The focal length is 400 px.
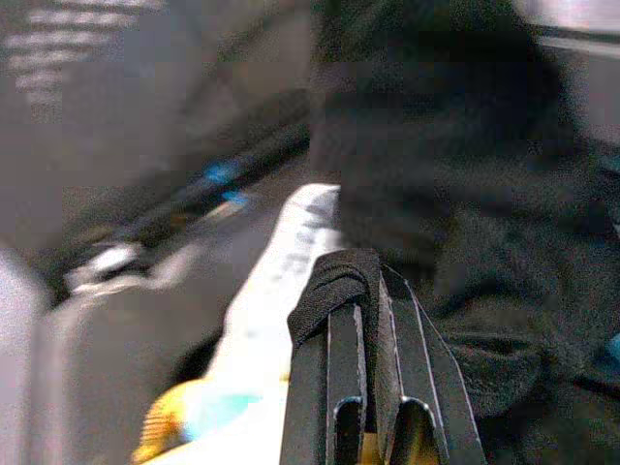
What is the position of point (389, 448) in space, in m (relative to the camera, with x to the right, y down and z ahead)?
(0.012, 0.034, 0.062)

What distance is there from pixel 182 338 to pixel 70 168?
0.14 metres

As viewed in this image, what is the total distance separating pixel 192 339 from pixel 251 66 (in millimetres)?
206

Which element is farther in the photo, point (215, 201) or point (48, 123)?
point (215, 201)

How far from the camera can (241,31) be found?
0.27m

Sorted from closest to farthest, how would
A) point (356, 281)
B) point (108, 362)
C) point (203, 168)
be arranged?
1. point (356, 281)
2. point (108, 362)
3. point (203, 168)

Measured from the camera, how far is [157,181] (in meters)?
0.29

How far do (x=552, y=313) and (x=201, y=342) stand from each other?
257mm

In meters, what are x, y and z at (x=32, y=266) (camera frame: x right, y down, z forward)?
(-0.185, 0.024, 0.259)

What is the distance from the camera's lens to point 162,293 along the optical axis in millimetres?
281

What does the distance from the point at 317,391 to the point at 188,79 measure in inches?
10.16

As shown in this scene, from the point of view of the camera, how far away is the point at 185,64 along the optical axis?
0.26 metres

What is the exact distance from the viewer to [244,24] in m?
0.27

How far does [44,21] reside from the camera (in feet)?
0.73

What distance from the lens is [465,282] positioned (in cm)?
10.0

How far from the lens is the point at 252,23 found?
10.63 inches

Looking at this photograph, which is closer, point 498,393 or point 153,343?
point 498,393

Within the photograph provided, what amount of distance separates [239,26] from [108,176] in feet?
0.45

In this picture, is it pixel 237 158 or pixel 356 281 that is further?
pixel 237 158

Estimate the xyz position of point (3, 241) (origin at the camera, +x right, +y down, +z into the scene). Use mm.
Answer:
(-194, 7, 246)

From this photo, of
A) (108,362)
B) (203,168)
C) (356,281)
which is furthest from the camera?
(203,168)

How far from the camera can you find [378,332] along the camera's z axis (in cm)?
7.6

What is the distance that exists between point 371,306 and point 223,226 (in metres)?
0.24
